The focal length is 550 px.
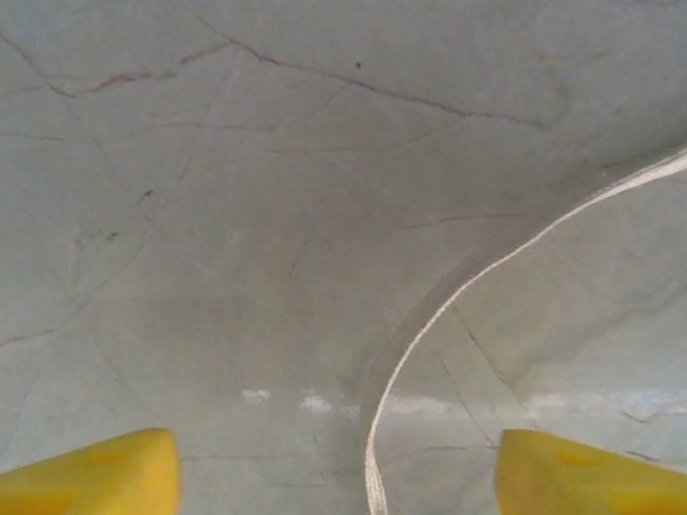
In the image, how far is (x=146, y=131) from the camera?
0.105 meters

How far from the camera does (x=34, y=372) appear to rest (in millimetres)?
119

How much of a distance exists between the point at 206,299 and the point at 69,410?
0.042 meters

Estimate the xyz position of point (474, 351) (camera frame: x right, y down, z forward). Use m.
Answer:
(0.027, 0.019, 0.112)

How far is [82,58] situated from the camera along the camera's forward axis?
0.102m

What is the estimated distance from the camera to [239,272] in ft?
0.364

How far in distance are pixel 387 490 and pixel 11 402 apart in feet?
0.283

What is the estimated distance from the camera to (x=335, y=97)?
10.2 cm

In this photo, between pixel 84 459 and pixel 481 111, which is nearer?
pixel 84 459

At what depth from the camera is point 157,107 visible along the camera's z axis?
10.4cm

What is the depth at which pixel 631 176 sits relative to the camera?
0.102 metres

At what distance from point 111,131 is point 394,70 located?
0.182ft

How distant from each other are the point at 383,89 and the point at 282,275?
0.134 ft

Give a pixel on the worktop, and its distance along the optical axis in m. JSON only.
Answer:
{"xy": [246, 124], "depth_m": 0.104}

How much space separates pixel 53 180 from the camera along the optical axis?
0.108 metres

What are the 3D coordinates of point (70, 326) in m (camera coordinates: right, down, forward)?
(-0.058, 0.015, 0.116)
